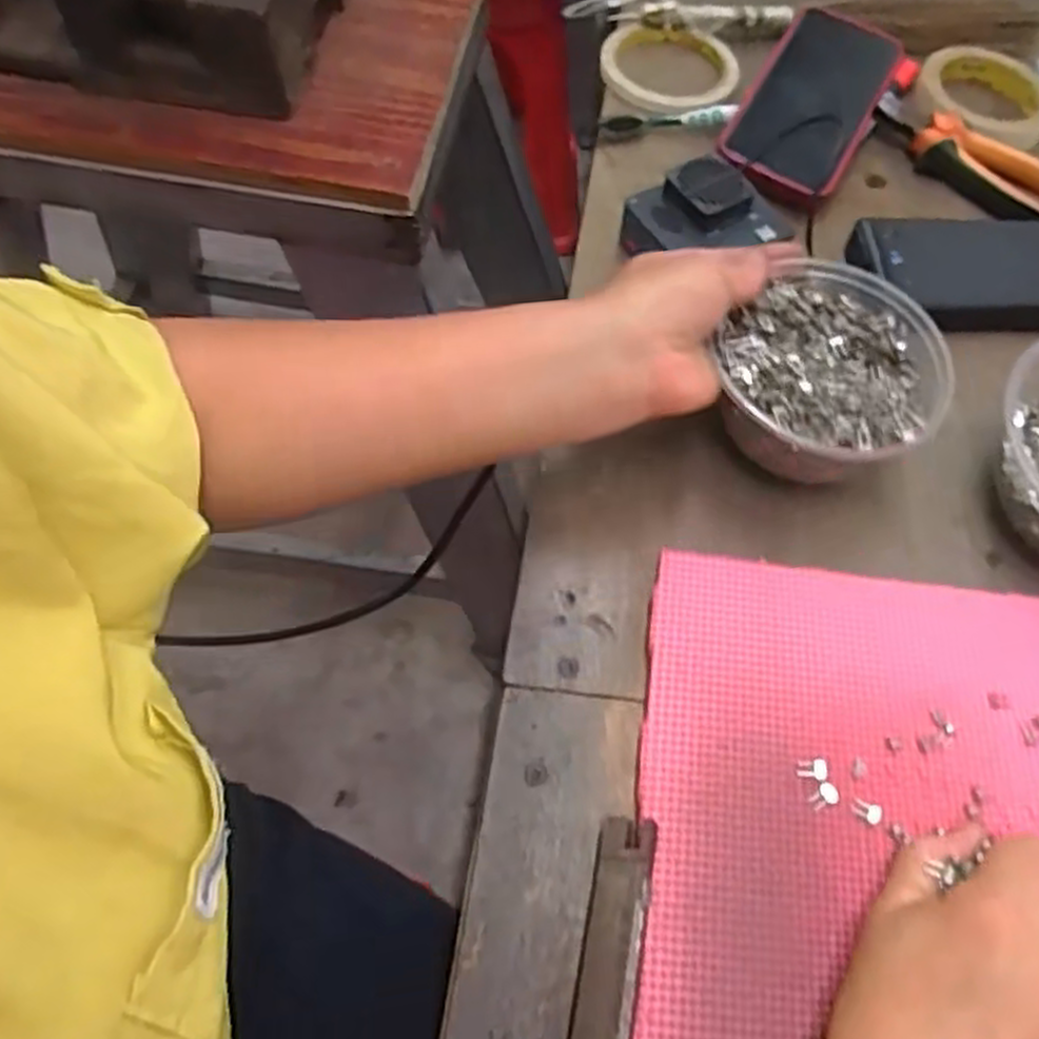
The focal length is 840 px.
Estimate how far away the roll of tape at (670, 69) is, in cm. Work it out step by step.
Opposite edges: (599, 63), (740, 76)
Physical size ≈ 10.2 cm
Size in the image = √((740 - 599)² + (76 - 63)²) = 142 px
Distance = focal length · physical size / size in the image = 840 · 10.2 / 142 = 60.3 cm
